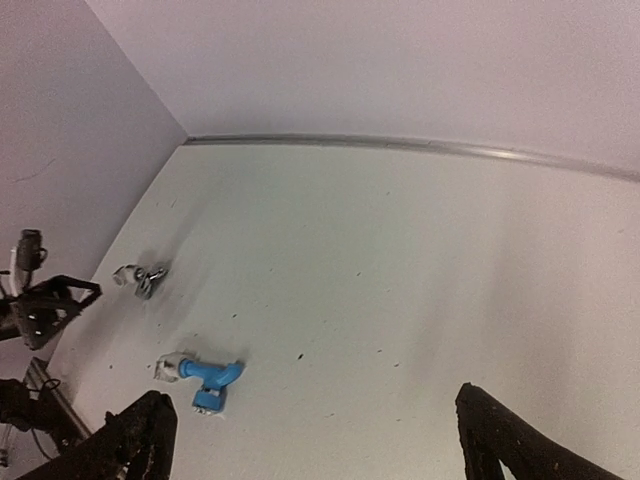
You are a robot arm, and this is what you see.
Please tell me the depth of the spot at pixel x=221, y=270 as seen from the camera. 59.1 centimetres
